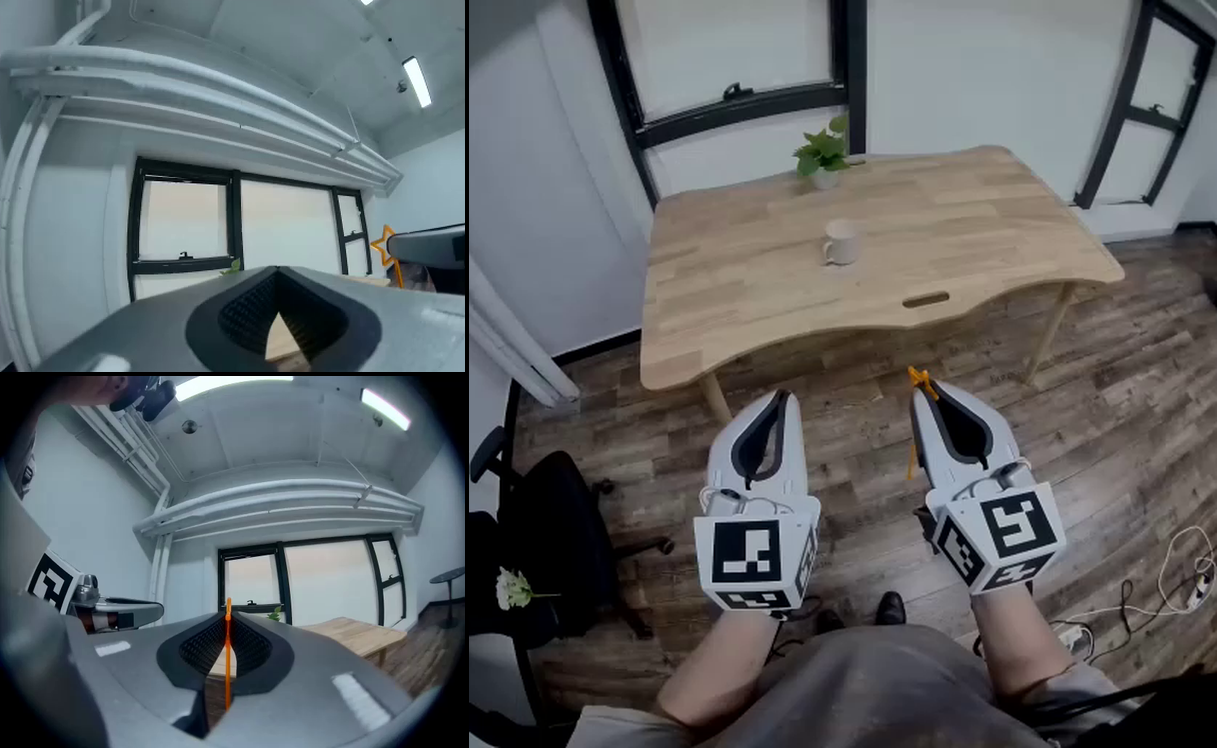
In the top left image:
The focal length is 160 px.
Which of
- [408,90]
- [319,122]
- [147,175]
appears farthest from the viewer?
[408,90]

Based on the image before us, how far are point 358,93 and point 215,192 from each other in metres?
2.765

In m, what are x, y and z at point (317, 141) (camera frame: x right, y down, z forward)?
(0.826, -0.453, 1.397)

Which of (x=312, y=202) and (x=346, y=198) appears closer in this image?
(x=312, y=202)

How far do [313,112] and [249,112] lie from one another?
1.357 metres

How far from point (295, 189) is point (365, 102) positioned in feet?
7.249

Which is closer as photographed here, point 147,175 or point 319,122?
point 319,122

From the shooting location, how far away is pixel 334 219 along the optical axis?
2.051 metres

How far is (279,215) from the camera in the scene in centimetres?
173.2

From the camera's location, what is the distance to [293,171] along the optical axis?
1645 mm

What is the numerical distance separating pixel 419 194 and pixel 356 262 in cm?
201.4

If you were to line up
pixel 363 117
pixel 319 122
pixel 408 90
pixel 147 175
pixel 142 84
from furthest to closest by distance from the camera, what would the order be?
pixel 363 117 → pixel 408 90 → pixel 147 175 → pixel 319 122 → pixel 142 84

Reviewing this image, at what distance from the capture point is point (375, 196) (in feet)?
7.253

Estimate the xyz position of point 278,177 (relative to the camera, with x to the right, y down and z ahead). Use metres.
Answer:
(0.541, -0.102, 1.838)

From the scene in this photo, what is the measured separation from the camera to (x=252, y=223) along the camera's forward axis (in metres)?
1.590

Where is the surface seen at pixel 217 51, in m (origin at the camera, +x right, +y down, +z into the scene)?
(-0.253, -1.509, 1.542)

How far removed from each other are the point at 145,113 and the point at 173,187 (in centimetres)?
64.7

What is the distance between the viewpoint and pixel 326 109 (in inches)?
83.78

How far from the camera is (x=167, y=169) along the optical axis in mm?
1419

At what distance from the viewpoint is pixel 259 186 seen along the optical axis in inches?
68.95

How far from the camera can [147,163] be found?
1.370 m

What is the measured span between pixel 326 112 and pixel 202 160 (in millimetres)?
2042

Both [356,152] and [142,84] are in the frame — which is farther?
[356,152]
